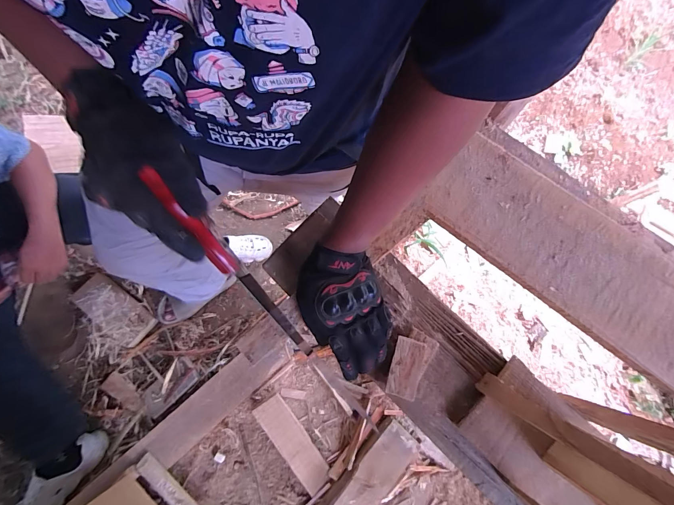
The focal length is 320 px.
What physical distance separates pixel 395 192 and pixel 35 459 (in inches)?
49.34

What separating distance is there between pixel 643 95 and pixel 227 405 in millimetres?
2685

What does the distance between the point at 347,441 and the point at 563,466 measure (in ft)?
2.52

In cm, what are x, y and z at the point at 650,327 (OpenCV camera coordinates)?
(45.5, 10.8, 46.4)

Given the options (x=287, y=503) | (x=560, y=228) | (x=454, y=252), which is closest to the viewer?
(x=560, y=228)

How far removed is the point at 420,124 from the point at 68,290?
1.36 meters

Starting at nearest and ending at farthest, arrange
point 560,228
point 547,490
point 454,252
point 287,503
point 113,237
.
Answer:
point 547,490, point 560,228, point 113,237, point 287,503, point 454,252

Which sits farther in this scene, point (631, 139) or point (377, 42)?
point (631, 139)

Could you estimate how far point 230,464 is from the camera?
1.03 metres

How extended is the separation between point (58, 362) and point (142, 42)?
1.29 m

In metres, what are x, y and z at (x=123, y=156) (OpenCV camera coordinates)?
(-0.184, -0.084, 0.276)

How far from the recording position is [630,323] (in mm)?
465

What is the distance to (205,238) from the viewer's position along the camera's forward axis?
31.8cm

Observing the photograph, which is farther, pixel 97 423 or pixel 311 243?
pixel 97 423

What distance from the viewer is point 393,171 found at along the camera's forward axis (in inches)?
12.20

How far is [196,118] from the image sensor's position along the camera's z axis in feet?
0.95

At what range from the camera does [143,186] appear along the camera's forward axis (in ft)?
0.94

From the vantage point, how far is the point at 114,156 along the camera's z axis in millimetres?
272

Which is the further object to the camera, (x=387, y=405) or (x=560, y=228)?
(x=387, y=405)

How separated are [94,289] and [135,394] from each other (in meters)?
0.38

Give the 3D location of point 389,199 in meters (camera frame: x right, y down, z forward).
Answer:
(0.056, -0.055, 0.333)

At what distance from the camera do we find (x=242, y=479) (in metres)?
1.02

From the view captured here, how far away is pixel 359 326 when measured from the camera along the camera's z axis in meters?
0.42
